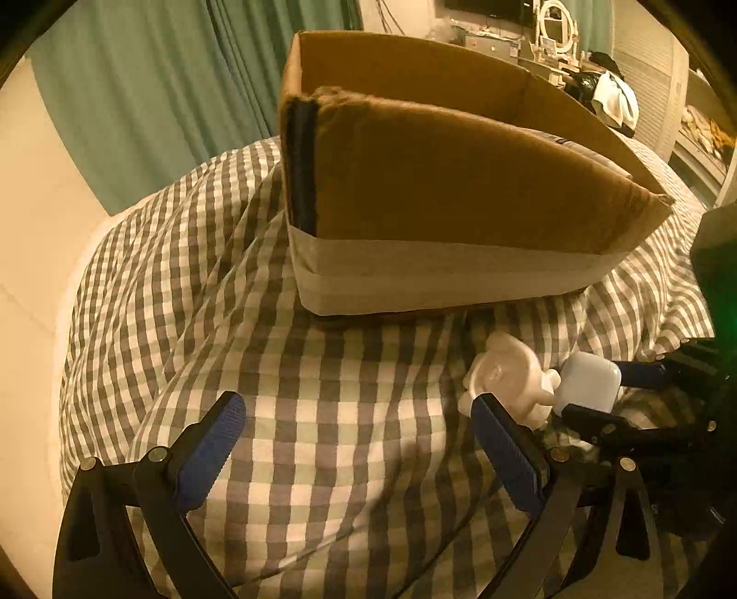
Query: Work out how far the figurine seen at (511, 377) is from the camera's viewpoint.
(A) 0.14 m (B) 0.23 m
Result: (A)
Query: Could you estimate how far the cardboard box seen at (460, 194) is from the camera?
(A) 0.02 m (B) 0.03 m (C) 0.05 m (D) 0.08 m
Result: (D)
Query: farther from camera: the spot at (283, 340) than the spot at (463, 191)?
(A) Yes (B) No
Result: (A)
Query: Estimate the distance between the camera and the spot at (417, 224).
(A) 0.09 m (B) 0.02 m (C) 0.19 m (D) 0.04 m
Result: (A)
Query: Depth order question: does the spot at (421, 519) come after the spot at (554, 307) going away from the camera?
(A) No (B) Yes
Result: (A)
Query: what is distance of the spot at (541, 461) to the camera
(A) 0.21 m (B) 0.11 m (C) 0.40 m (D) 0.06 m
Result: (D)
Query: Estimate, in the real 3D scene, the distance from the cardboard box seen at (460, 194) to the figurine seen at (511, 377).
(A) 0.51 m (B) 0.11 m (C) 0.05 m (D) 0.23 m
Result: (B)
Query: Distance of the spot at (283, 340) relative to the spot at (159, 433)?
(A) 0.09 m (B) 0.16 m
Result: (A)
